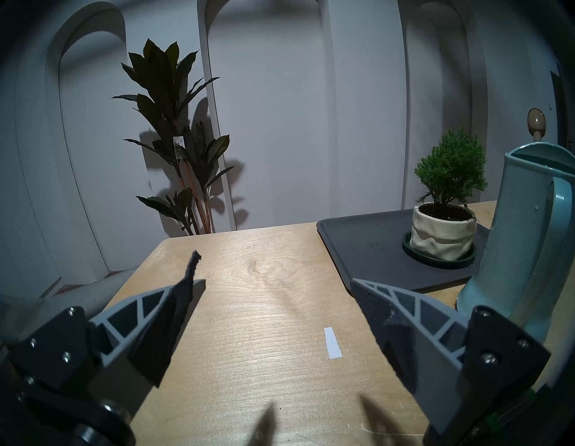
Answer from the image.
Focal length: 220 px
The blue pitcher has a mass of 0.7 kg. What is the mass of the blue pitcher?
0.7 kg
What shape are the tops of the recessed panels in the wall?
rounded arches
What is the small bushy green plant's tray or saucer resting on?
a dark grey board
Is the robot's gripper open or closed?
open
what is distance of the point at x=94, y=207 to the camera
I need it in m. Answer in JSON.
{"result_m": 1.64}
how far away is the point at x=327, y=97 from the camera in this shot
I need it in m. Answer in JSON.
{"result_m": 1.48}
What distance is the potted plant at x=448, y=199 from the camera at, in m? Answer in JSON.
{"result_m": 0.34}
